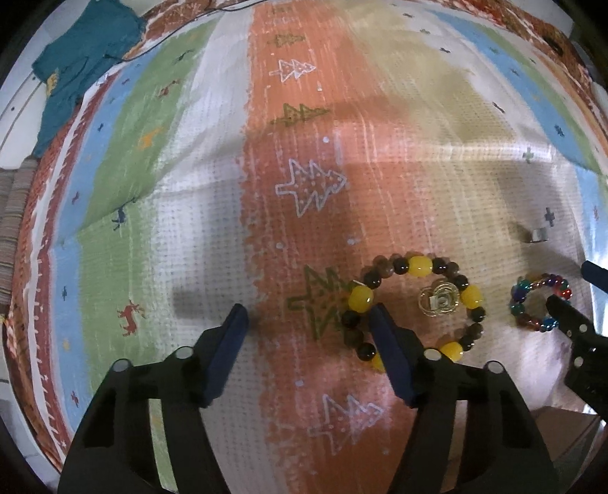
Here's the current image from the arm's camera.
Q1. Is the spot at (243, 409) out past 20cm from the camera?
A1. No.

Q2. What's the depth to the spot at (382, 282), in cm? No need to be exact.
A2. 12cm.

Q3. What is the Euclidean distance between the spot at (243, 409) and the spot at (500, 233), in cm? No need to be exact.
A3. 19cm.

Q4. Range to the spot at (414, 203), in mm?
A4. 127mm.

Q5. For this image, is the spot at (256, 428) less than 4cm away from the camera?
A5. No.

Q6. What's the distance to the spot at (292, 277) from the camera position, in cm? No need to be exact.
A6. 12cm.

